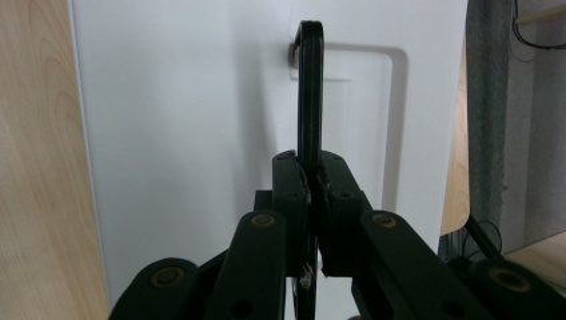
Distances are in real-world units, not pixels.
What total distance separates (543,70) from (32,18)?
5.609 feet

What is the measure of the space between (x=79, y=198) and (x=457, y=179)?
470 millimetres

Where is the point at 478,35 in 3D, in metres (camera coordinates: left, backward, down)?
(-0.765, -1.116, -0.488)

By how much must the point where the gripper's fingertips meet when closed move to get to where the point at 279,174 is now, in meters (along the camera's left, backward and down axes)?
(0.010, 0.018, -0.004)

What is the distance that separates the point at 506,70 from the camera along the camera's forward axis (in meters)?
1.19

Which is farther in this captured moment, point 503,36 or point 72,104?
point 503,36

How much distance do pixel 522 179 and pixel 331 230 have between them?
1678mm

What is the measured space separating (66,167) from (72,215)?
0.05 metres

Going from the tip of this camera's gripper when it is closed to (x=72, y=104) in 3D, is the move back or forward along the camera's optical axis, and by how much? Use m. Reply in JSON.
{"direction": "forward", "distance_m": 0.147}

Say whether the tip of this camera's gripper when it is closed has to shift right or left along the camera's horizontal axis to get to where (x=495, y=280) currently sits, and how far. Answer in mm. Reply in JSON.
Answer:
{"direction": "right", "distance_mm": 33}

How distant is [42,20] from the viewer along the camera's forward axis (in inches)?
9.58

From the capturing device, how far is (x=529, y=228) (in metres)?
1.42

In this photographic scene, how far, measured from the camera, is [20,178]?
0.26 m

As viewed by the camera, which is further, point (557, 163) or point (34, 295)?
point (557, 163)

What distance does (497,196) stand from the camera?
130.8 centimetres

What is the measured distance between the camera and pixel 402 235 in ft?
0.23

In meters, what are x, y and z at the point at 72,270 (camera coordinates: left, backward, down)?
(0.206, -0.283, 0.108)

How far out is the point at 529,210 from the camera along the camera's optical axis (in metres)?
1.40

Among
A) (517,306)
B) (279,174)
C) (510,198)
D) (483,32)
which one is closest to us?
(517,306)

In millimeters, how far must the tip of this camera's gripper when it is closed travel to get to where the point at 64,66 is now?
261

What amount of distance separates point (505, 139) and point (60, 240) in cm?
155.2

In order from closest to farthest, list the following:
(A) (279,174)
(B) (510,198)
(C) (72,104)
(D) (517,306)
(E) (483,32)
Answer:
(D) (517,306) → (A) (279,174) → (C) (72,104) → (E) (483,32) → (B) (510,198)

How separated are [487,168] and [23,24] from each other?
151.8 centimetres

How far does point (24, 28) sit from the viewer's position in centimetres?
24.1

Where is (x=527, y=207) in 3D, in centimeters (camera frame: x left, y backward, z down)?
(-119.0, -138.8, 22.5)

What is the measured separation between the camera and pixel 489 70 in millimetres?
1161
